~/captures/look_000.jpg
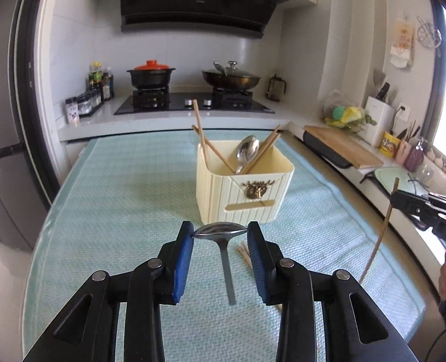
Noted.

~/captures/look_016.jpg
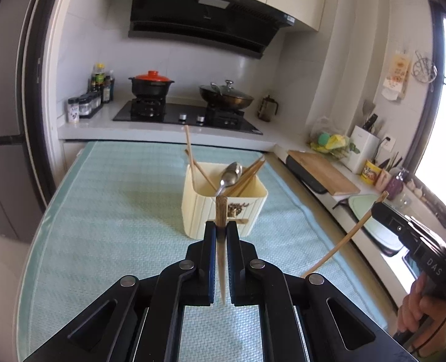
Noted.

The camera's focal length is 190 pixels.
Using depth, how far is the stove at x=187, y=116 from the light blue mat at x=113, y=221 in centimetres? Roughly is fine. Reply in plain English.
The stove at x=187, y=116 and the light blue mat at x=113, y=221 are 71 centimetres apart.
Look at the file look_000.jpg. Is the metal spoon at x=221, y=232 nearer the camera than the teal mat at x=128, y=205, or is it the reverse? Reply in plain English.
Of the metal spoon at x=221, y=232 and the teal mat at x=128, y=205, the camera is closer to the metal spoon.
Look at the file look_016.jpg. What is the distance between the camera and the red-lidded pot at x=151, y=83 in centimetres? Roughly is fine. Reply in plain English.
From the lens, the red-lidded pot at x=151, y=83 is about 79 centimetres away.
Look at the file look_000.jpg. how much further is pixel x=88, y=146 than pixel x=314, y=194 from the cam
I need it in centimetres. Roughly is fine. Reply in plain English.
The depth of pixel x=88, y=146 exceeds that of pixel x=314, y=194 by 9 centimetres.
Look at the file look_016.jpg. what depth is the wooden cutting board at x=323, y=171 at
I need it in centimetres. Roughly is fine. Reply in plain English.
Relative to the camera, the wooden cutting board at x=323, y=171 sits at a depth of 70 centimetres.
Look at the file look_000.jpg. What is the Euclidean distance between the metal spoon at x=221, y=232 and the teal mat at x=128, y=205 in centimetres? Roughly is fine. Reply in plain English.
Straight-line distance, the metal spoon at x=221, y=232 to the teal mat at x=128, y=205: 33 centimetres.
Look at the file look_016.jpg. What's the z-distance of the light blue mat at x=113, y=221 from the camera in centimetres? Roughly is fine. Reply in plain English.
In camera coordinates, the light blue mat at x=113, y=221 has a depth of 38 centimetres.
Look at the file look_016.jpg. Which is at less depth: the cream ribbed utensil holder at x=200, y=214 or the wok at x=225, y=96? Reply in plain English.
Between the wok at x=225, y=96 and the cream ribbed utensil holder at x=200, y=214, the nearer to the camera turns out to be the cream ribbed utensil holder.
